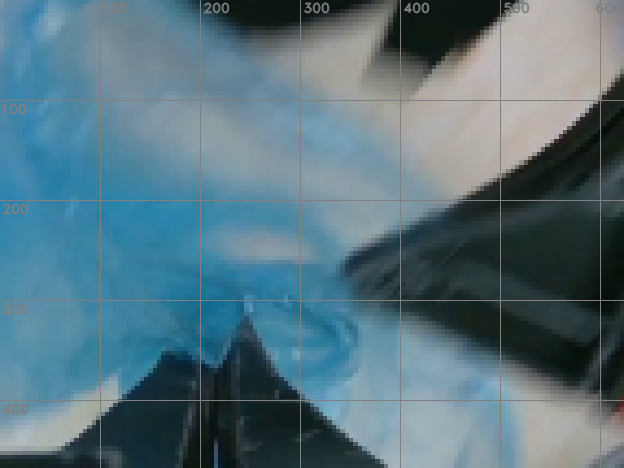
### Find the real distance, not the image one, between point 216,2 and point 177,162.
About 0.104 m.

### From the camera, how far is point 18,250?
About 0.406 m.

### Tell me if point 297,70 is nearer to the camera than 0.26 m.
No.

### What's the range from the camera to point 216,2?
About 0.468 m.

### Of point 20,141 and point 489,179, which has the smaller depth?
Point 20,141.

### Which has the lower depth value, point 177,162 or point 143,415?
Point 143,415.

